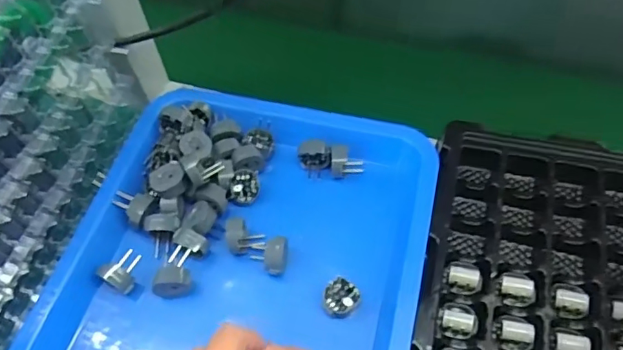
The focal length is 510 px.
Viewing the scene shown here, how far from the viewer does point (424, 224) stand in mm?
388

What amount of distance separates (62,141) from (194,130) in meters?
0.104

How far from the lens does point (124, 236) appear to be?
42.1 cm

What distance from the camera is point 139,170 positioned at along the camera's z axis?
0.435 m

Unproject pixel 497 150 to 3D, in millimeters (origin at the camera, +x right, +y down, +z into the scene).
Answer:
(156, -20, 429)

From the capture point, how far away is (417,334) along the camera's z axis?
1.141 feet

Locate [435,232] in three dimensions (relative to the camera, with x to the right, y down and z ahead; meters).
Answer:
(0.093, 0.043, 0.385)

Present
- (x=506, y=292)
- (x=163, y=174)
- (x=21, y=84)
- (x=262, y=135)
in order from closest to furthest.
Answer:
(x=21, y=84)
(x=506, y=292)
(x=163, y=174)
(x=262, y=135)

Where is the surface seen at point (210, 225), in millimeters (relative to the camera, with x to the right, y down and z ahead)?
(-82, 41, 414)

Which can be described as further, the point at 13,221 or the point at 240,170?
the point at 240,170

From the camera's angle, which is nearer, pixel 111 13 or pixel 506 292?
pixel 506 292

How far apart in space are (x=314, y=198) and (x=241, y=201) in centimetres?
6.3

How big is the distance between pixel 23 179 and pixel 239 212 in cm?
16.2

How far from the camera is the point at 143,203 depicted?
418 mm

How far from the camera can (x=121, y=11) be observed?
433 mm

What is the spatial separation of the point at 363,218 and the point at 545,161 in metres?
0.156

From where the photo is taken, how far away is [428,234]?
1.262ft

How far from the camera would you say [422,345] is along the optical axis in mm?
343

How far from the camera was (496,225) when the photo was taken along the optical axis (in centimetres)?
38.9

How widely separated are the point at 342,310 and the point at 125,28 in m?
0.296

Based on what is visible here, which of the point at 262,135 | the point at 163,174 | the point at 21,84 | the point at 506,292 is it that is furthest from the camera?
the point at 262,135

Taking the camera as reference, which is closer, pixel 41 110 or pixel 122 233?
pixel 41 110

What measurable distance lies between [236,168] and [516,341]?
0.827ft
